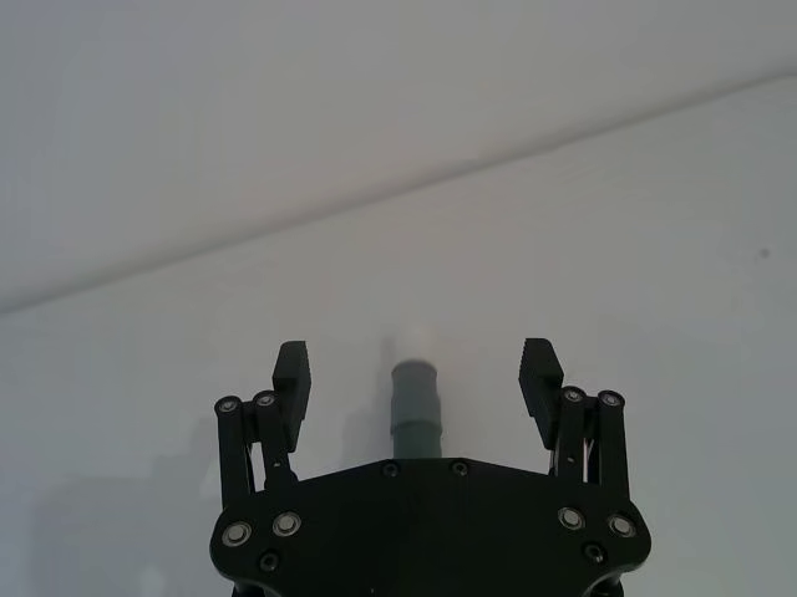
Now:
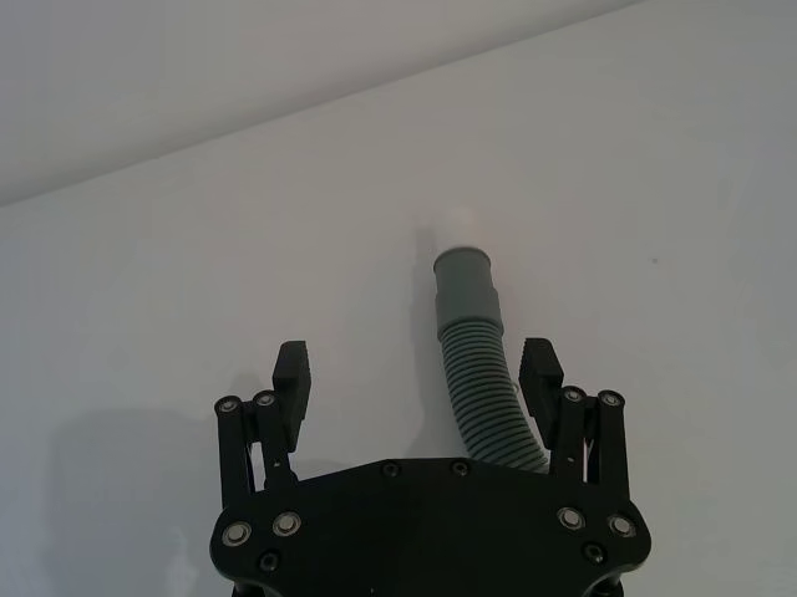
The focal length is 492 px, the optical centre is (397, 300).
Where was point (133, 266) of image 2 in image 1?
[146, 360]
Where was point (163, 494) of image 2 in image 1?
[161, 565]
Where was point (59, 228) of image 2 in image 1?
[83, 324]
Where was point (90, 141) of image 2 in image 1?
[115, 249]
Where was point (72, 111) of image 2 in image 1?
[103, 227]
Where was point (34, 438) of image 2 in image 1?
[53, 513]
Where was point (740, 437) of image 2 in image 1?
hidden
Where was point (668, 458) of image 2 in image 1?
hidden
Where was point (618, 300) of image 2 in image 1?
hidden
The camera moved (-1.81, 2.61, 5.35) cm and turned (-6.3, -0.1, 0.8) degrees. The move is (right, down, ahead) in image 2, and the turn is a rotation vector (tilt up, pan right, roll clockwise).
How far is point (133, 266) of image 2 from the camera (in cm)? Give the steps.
In image 1: (146, 360)
Lens distortion: small
Corrected for the turn = (146, 360) rotated by (6.3, 0.1, -0.8) degrees = (149, 309)
Shift in y = 309 - 266 = 43 px
Pixels from centre = 309 - 300 = 9 px
Depth = (focal length * move down - pixels from centre * move ahead) / shift = (492 * 2.61 - 9 * 5.35) / 43 = (1284.12 - 48.15) / 43 = 1235.97 / 43 = 28.7 cm
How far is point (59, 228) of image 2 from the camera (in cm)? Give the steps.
In image 1: (83, 324)
Lens distortion: small
Corrected for the turn = (83, 324) rotated by (6.3, 0.1, -0.8) degrees = (84, 274)
Shift in y = 274 - 228 = 46 px
Pixels from centre = 274 - 300 = -26 px
Depth = (focal length * move down - pixels from centre * move ahead) / shift = (492 * 2.61 - (-26) * 5.35) / 46 = (1284.12 - (-139.1)) / 46 = 1423.22 / 46 = 30.9 cm
